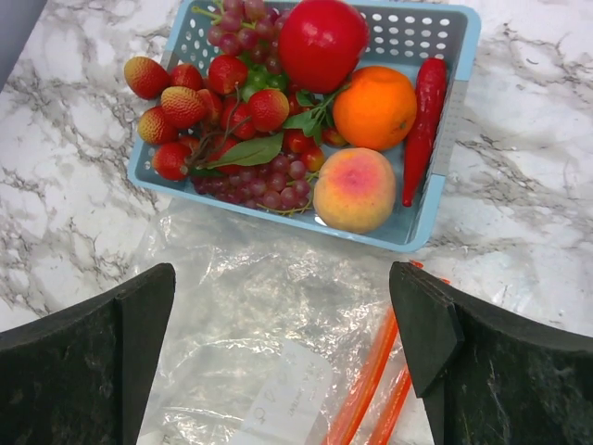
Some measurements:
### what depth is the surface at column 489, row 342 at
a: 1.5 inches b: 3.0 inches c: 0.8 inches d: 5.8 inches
b

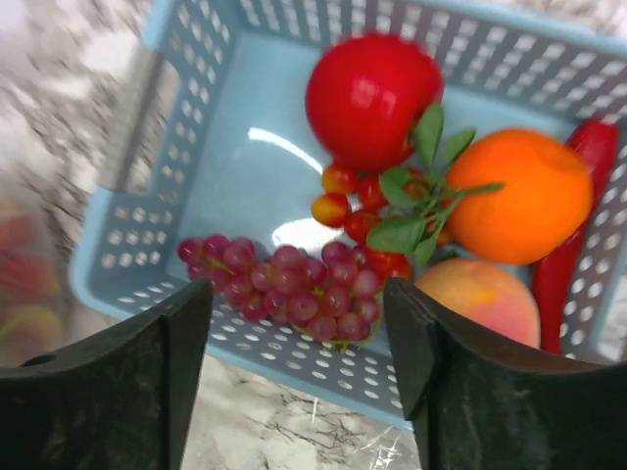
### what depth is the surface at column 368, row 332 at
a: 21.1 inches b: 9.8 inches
b

